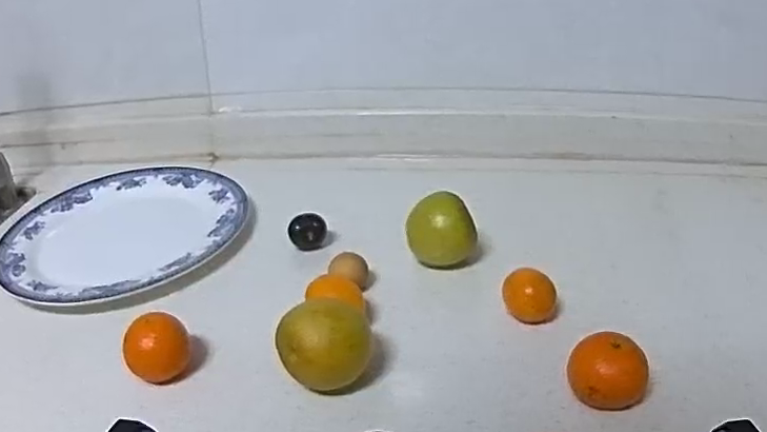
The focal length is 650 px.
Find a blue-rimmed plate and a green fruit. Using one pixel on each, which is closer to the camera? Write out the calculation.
Blue-rimmed plate: at (117, 235), depth ≈ 49.2 cm
Green fruit: at (438, 226), depth ≈ 42.5 cm
Comparison: 42.5 < 49.2
Closer: green fruit
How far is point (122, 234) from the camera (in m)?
0.492
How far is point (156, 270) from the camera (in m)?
0.432
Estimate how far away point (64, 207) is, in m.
0.525
